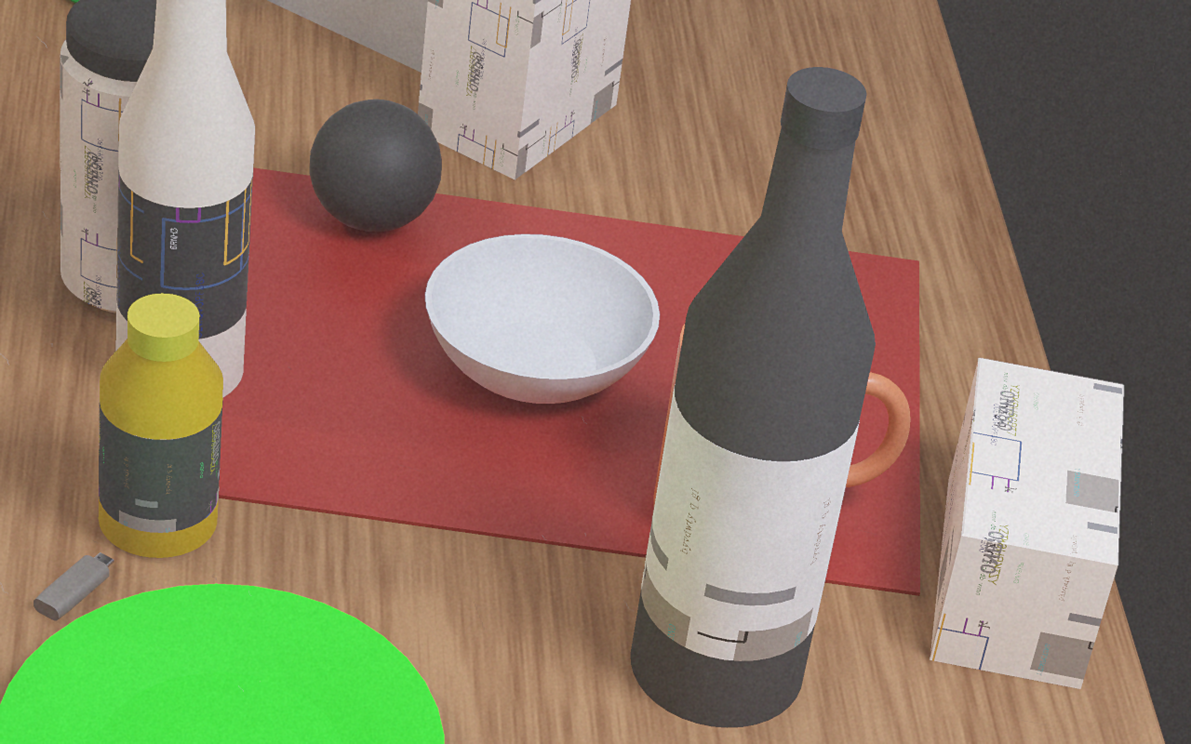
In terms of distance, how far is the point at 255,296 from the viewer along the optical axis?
1465 millimetres

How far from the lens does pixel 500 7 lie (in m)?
1.516

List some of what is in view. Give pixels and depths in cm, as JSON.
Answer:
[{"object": "bottle", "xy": [160, 432], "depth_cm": 126.8}, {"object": "plug", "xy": [73, 586], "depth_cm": 128.4}]

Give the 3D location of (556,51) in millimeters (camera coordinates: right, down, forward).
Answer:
(-20, -166, 1545)

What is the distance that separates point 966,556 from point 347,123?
15.77 inches

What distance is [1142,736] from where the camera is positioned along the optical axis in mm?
1298

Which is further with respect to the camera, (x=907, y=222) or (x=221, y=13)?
(x=907, y=222)

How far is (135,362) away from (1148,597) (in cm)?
99.3

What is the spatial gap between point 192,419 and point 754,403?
0.841 ft

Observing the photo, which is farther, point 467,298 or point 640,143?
point 640,143

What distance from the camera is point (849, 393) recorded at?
3.849 ft

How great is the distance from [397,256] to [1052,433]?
359 mm

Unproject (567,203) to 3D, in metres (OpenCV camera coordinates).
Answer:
(-0.015, -0.088, 1.559)

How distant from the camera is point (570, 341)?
1.458 metres

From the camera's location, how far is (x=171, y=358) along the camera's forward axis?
4.127 feet

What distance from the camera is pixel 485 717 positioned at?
4.141 feet

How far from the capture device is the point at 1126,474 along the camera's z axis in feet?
6.945

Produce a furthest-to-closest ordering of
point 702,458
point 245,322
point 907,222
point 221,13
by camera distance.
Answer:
1. point 907,222
2. point 245,322
3. point 221,13
4. point 702,458
